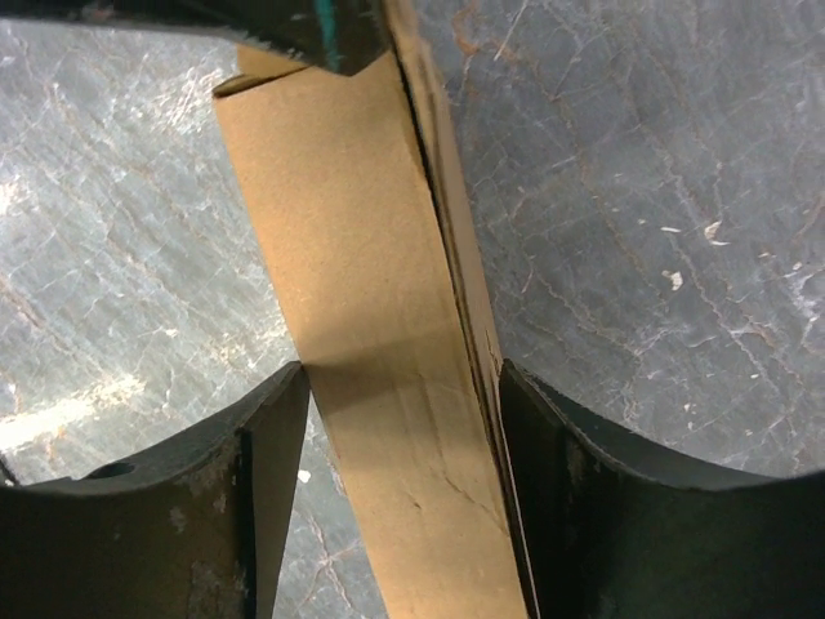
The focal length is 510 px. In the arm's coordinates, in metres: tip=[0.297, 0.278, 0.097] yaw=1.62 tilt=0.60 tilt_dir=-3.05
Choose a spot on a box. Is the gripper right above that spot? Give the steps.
Box: pixel (373, 323)
Spot straight below the gripper: (402, 371)
Gap right in the picture ≈ -0.007 m
Gap up in the picture ≈ 0.019 m
Picture right, in the arm's axes = (cos(yaw), sin(yaw)) = (cos(1.62), sin(1.62)) = (-0.049, 0.999)
Picture up, in the arm's axes = (-sin(yaw), cos(yaw)) = (-0.999, -0.049)
Move = gap right × picture right + gap up × picture up = -0.007 × (-0.049, 0.999) + 0.019 × (-0.999, -0.049) = (-0.019, -0.008) m
Goal = tip + move = (0.297, 0.278) + (-0.019, -0.008) = (0.278, 0.270) m
Distance to move = √((-0.019)² + (-0.008)²) = 0.021 m
Lined up (within 0.02 m)? 0.021 ≥ 0.02, so no
